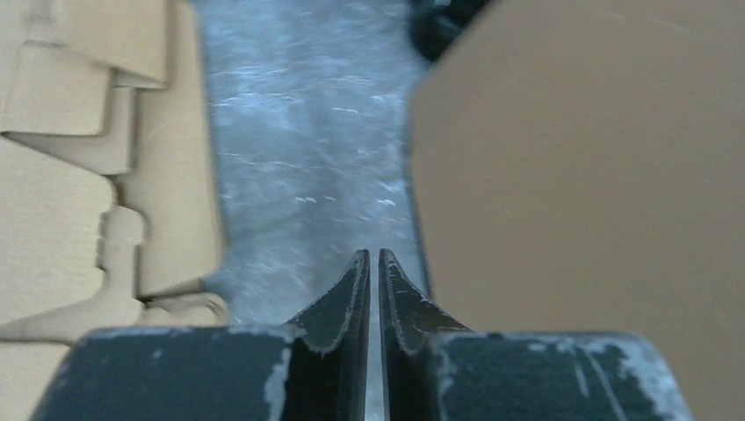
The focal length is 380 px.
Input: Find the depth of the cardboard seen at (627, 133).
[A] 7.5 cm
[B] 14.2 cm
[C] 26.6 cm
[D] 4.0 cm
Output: B
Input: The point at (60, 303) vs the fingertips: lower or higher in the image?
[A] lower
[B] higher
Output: A
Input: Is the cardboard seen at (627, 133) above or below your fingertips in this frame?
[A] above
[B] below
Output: A
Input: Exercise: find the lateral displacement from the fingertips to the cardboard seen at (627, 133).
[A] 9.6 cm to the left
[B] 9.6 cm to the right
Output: B
